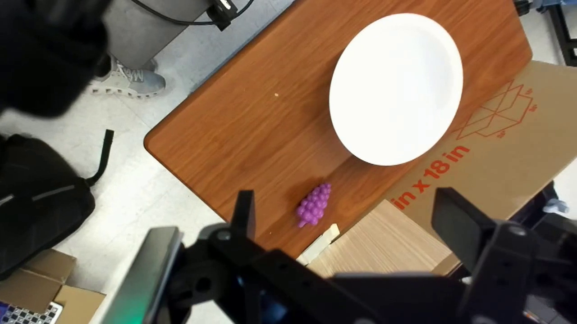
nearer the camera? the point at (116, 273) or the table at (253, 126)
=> the table at (253, 126)
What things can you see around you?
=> table, white plate, purple grapes, cardboard boxes, black bag, shoe, cable
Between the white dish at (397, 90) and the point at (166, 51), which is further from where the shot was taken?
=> the point at (166, 51)
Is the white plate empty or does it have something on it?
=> empty
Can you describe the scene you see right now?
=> I'm looking down at a brown wood-look tabletop holding a plain white plate and a purple bunch of grapes that looks like a toy. A cardboard box with red printing is beside it, and my dark gripper is at the bottom of the view. On the pale floor there is a black bag, another cardboard box and someone's shoe.
